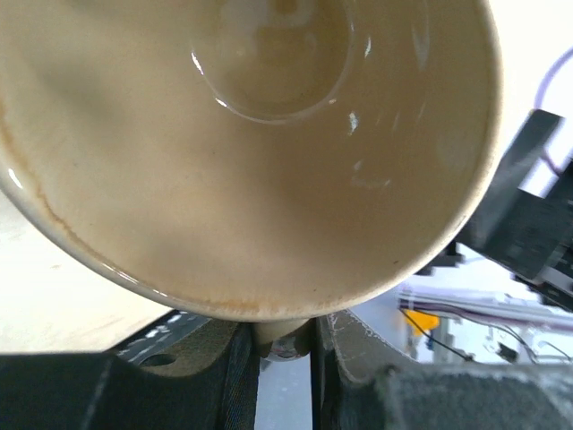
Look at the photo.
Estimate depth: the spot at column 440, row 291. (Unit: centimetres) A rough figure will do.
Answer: Around 84 centimetres.
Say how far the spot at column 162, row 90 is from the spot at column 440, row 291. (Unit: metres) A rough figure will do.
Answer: Close to 0.85 metres.
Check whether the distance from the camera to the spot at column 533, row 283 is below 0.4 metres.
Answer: yes
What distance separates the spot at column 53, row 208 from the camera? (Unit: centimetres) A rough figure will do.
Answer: The depth is 8 centimetres.
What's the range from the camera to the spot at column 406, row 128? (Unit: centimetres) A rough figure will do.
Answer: About 10 centimetres from the camera.
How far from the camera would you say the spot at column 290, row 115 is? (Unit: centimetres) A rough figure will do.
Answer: 13 centimetres from the camera.
